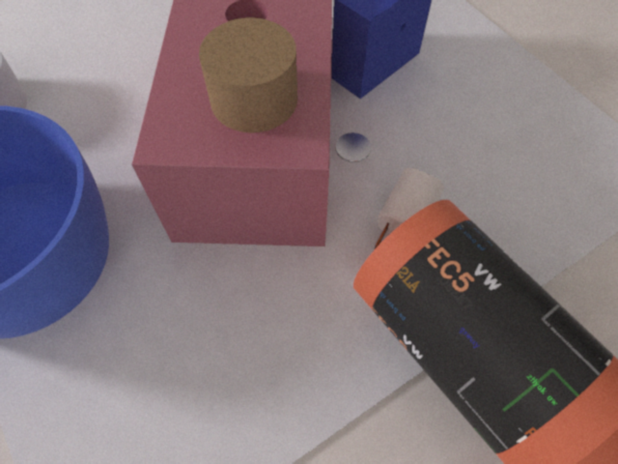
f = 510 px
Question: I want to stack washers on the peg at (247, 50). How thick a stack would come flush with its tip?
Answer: 3 cm

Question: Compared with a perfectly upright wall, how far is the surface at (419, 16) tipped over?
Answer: 0°

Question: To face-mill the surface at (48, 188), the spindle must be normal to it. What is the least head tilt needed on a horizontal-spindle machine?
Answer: 88°

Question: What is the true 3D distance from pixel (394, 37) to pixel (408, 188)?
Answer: 11 cm

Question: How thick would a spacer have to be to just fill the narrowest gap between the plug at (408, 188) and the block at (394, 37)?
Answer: 8 cm

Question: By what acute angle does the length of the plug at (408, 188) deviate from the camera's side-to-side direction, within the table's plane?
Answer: 61°

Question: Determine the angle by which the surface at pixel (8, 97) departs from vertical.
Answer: 3°

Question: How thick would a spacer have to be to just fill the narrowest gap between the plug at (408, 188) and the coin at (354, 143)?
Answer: 3 cm

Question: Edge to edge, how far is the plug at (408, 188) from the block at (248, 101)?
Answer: 3 cm

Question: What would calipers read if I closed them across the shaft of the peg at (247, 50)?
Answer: 4 cm

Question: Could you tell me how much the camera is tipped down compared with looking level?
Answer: 61°

